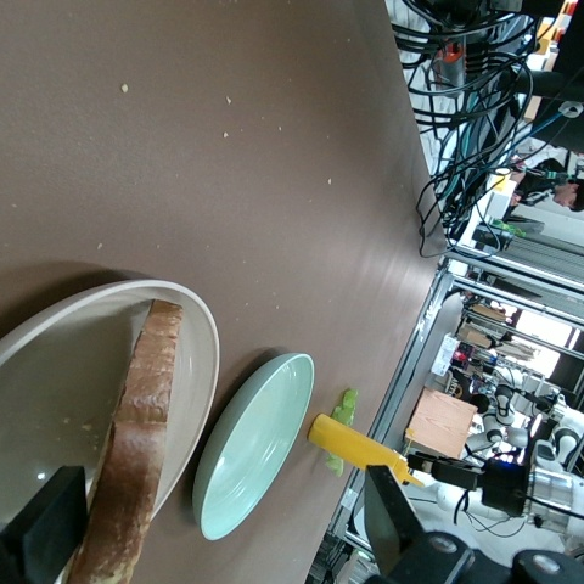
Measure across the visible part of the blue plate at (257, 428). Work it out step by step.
Real size ≈ 18.8 cm
Edge pixels: (202, 532), (296, 354)
Size in pixels = sqrt((296 - 202)^2 + (532 - 354)^2) = 201 px
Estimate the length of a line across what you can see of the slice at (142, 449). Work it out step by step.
Real size ≈ 2.1 cm
Edge pixels: (108, 440), (163, 455)
Size in pixels = sqrt((163 - 108)^2 + (455 - 440)^2) = 57 px
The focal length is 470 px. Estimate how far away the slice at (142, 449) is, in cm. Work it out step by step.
Depth = focal length * real size / size in pixels = 470 * 2.1 / 57 = 17.3 cm
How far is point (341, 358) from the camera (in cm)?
74.8
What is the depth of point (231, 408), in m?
0.413
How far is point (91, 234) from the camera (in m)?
0.219
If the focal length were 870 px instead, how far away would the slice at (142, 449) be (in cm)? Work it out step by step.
Depth = focal length * real size / size in pixels = 870 * 2.1 / 57 = 32.1 cm
